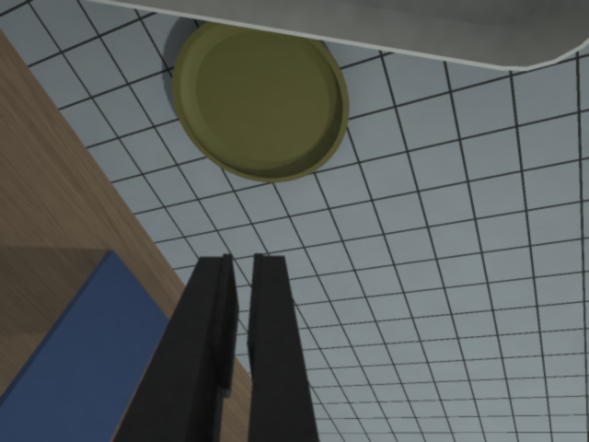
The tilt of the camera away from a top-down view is 41 deg.
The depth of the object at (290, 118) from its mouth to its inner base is 1 centimetre.
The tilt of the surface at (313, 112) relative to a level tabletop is 0 deg.
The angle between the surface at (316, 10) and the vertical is 0 deg.
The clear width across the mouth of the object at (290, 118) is 13 centimetres.
